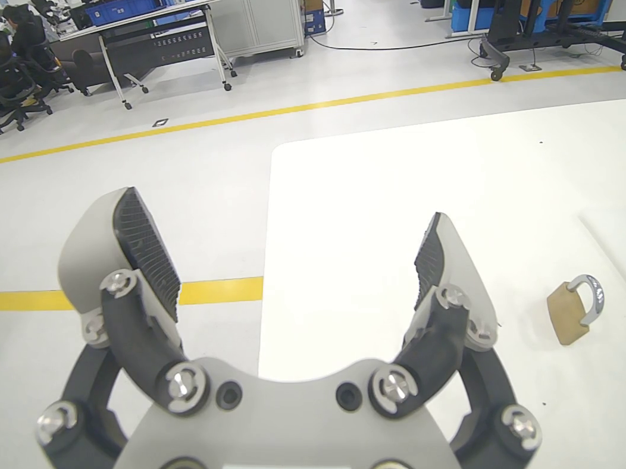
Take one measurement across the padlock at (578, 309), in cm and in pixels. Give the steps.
Real span ≈ 4.2 cm
Endpoints: (566, 281), (588, 332)
Span in the image = sqrt((588 - 566)^2 + (332 - 281)^2) = 56 px
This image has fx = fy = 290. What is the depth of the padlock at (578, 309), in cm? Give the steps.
Depth = focal length * real span / span in the image = 290 * 4.2 / 56 = 21.8 cm
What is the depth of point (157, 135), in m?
2.276
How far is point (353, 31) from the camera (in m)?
3.555
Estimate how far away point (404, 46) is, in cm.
292.3
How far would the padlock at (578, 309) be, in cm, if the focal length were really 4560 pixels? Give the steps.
Depth = focal length * real span / span in the image = 4560 * 4.2 / 56 = 342.0 cm
